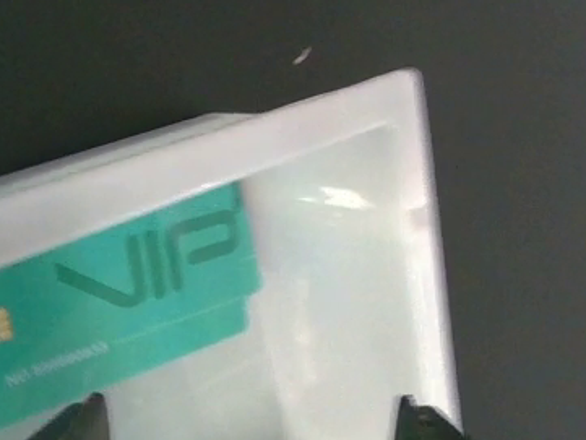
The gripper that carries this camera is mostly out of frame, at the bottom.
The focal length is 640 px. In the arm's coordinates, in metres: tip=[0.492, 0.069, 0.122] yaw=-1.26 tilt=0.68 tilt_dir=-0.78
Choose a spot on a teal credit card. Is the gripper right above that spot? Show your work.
Teal credit card: at (78, 317)
Going straight down, the gripper lands at: (56, 300)
Error right in the picture ≈ 0.005 m
Error up in the picture ≈ -0.006 m
Picture right, in the arm's axes = (cos(yaw), sin(yaw)) = (cos(-1.26), sin(-1.26)) = (0.306, -0.952)
Picture up, in the arm's axes = (-sin(yaw), cos(yaw)) = (0.952, 0.306)
Move = error right × picture right + error up × picture up = 0.005 × (0.306, -0.952) + (-0.006) × (0.952, 0.306) = (-0.004, -0.007) m
Goal = tip + move = (0.492, 0.069) + (-0.004, -0.007) = (0.488, 0.062) m
Length of the move = √((-0.004)² + (-0.007)²) = 0.008 m
Lined up (within 0.02 m)? 0.008 < 0.02, so yes
